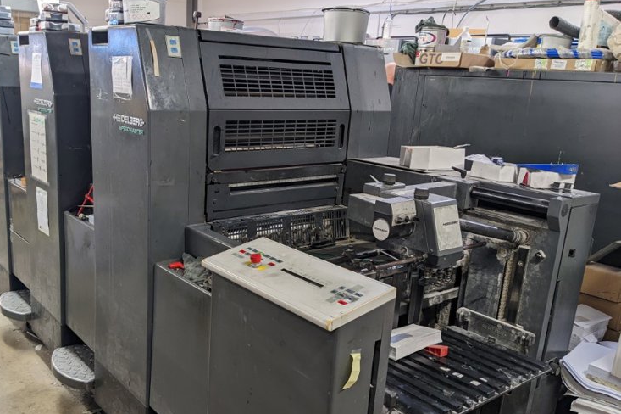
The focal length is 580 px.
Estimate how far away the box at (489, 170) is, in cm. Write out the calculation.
Edges: (469, 170), (516, 174)
True size ≈ 22.5 cm
Apparent size = √((516 - 469)² + (174 - 170)²) = 47 px
Depth = focal length × true size / apparent size = 580 × 22.5 / 47 = 277.7 cm
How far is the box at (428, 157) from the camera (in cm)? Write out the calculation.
Edges: (399, 158), (465, 158)
True size ≈ 34.2 cm
Apparent size = 465 - 399 = 66 px
Depth = focal length × true size / apparent size = 580 × 34.2 / 66 = 300.5 cm
